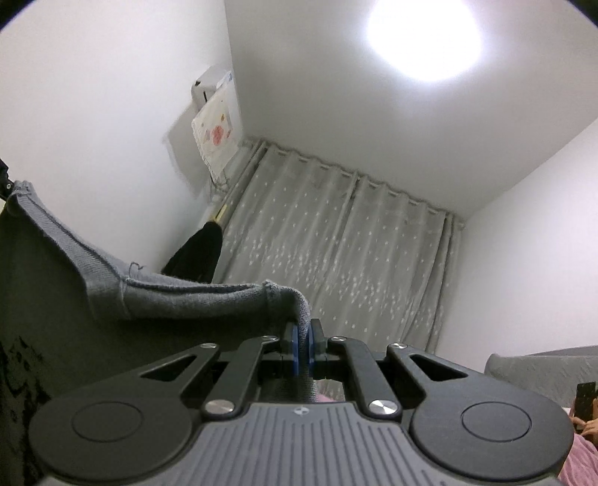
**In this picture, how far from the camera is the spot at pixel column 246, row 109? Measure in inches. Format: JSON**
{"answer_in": 102.9}

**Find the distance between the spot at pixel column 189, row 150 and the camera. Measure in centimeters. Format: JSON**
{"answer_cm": 211.6}

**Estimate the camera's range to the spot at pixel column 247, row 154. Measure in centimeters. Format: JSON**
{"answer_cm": 303.8}

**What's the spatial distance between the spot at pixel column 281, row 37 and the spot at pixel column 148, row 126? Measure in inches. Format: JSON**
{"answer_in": 46.9}

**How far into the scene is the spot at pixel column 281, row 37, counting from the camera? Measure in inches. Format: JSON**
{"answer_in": 63.8}

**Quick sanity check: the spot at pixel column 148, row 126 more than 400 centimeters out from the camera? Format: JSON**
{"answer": false}

